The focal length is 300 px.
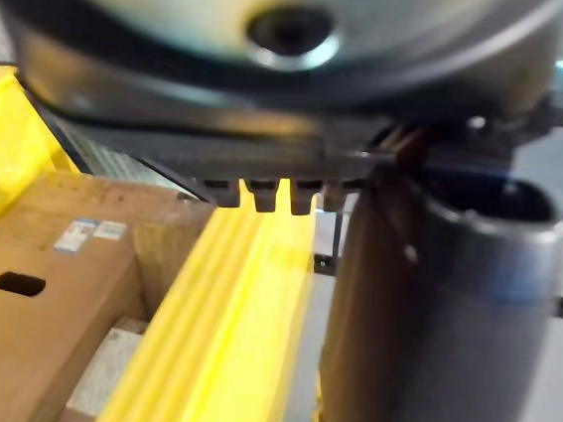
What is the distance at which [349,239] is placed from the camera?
66mm

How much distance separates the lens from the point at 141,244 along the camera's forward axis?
429mm

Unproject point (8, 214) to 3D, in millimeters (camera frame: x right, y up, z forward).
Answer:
(-478, -8, 525)

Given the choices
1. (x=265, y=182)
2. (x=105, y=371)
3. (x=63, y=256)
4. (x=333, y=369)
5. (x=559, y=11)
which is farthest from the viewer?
(x=63, y=256)

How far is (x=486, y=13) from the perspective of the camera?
40 millimetres

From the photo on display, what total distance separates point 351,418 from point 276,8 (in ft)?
0.257

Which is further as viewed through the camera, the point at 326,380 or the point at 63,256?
the point at 63,256

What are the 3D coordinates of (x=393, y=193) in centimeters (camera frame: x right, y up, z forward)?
(2.0, 0.3, 5.2)

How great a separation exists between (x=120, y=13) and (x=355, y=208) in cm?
5.2

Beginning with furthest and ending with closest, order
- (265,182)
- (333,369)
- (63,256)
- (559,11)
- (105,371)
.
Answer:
(63,256) → (105,371) → (265,182) → (333,369) → (559,11)

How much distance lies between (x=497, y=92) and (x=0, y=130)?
2.339ft

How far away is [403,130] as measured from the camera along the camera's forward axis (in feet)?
0.168

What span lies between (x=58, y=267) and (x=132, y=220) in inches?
4.93

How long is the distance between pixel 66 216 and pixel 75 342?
0.755 feet

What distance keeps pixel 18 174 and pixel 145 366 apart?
60.3 cm

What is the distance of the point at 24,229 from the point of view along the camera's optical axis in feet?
1.649

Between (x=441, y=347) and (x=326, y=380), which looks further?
(x=326, y=380)

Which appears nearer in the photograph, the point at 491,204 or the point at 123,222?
the point at 491,204

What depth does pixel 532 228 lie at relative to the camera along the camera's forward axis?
0.040 m

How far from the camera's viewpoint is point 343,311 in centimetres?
6.6

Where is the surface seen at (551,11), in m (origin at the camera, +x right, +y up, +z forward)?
(0.037, 0.027, 0.040)

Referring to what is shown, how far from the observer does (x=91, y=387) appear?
0.353m

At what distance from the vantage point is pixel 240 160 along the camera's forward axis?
63 millimetres
